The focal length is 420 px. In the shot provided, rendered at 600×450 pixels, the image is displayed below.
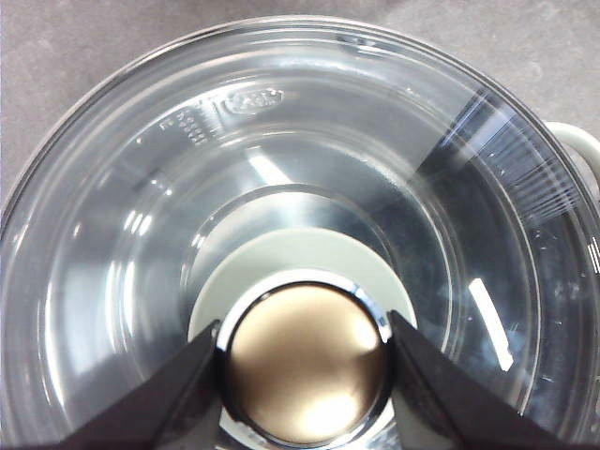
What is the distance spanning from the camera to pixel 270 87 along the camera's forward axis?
0.183m

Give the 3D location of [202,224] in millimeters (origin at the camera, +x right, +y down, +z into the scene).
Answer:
(-65, 0, 254)

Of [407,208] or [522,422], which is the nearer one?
[522,422]

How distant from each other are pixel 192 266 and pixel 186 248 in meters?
0.013

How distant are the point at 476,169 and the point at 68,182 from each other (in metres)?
0.173

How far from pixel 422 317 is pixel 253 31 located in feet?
0.605

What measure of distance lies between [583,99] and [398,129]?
0.207m

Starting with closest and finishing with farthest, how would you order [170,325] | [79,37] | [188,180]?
1. [188,180]
2. [170,325]
3. [79,37]

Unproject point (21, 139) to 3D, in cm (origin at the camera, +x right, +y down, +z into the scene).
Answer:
(-20.2, -5.9, 29.7)

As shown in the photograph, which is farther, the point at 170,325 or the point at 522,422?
the point at 170,325

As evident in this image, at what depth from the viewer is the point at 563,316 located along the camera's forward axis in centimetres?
18.3

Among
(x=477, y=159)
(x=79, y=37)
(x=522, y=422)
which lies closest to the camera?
(x=522, y=422)

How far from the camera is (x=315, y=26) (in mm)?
171

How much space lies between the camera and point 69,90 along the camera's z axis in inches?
11.80

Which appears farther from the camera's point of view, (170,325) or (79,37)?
(79,37)

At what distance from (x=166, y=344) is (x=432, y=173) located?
0.176 metres

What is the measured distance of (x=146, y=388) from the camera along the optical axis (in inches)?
3.38

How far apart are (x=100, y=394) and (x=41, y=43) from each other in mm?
249

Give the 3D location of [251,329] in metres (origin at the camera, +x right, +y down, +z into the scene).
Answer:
(-0.015, 0.026, 0.106)

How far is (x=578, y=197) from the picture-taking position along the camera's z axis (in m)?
0.176

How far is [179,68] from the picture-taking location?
0.549 feet

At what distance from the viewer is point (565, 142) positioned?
0.196 m

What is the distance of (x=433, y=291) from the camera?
0.258 meters
